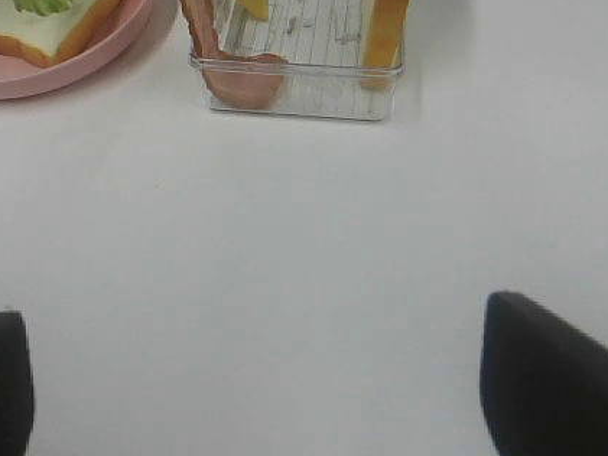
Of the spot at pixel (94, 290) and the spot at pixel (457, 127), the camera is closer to the spot at pixel (94, 290).
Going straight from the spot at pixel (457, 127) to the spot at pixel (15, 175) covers 284 mm.
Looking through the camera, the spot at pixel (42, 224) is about 427 mm away.
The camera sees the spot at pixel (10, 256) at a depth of 414 mm.
